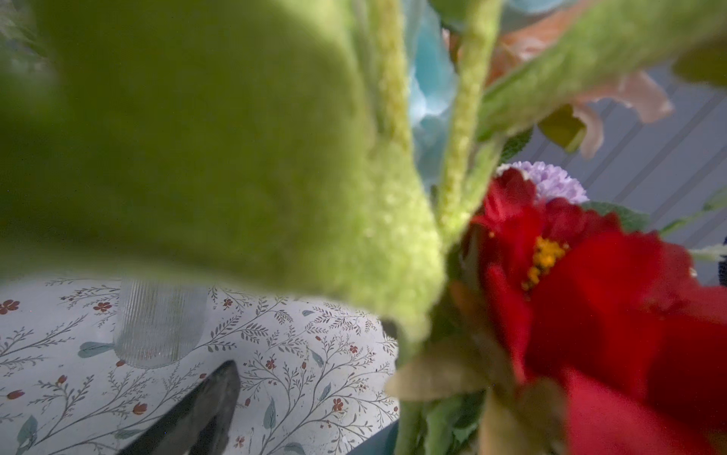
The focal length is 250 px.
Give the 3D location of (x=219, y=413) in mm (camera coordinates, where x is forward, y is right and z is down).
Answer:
(83, -47, 56)

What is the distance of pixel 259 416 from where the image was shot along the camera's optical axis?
0.302 m

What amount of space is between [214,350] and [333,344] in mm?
173

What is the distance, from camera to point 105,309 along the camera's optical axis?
31.5cm

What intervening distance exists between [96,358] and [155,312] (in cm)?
8.7

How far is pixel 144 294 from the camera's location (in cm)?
26.0

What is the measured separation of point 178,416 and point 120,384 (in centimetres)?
30.9

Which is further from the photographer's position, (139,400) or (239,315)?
(239,315)

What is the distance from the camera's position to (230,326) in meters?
0.368

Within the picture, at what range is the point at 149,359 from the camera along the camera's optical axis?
11.13 inches

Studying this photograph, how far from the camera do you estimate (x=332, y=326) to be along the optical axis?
45.0 centimetres

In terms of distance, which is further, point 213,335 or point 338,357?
point 338,357

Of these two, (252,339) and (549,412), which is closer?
(549,412)

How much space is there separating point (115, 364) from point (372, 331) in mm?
356

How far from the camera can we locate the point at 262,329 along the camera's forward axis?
0.388m

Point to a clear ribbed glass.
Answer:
(157, 322)

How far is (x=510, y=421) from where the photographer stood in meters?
0.051

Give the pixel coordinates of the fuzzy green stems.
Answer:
(458, 157)

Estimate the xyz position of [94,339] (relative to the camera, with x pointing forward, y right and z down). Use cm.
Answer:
(28.7, -30.5, 11.8)
